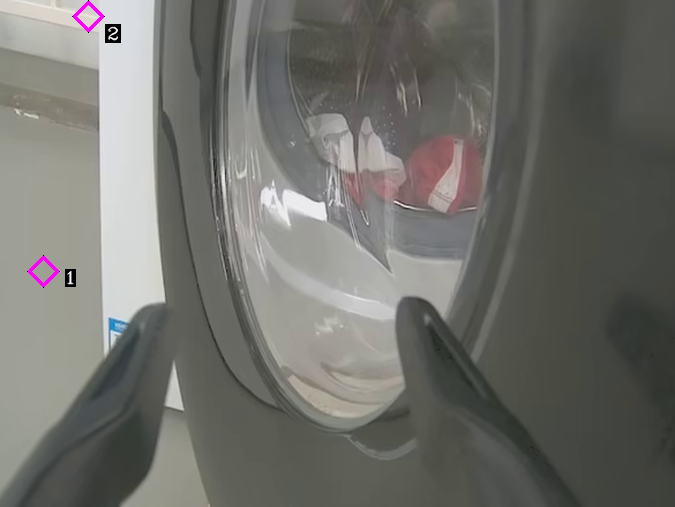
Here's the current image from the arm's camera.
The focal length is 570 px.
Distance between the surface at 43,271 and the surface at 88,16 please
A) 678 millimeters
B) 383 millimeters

A

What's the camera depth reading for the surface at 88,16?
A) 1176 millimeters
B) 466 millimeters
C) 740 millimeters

A

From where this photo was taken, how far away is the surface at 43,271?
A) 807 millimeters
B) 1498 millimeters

A

